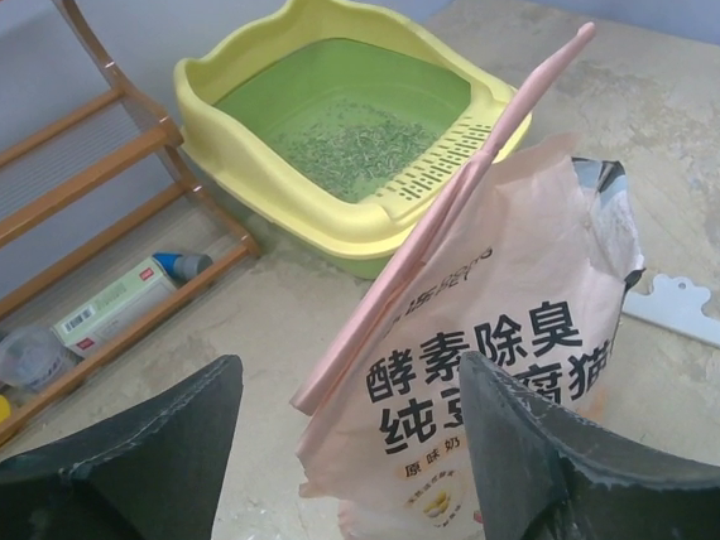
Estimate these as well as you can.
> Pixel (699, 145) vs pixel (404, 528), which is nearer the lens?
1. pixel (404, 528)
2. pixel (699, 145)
1
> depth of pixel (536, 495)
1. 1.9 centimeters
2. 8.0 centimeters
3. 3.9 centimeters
2
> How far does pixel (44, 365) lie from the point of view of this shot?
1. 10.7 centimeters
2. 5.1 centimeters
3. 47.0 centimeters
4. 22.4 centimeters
3
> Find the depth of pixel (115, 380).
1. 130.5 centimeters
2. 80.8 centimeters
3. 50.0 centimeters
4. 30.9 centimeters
3
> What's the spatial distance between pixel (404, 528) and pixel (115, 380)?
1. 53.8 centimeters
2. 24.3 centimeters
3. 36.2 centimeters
3
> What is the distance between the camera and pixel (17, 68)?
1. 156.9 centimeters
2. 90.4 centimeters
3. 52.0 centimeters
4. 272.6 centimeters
3
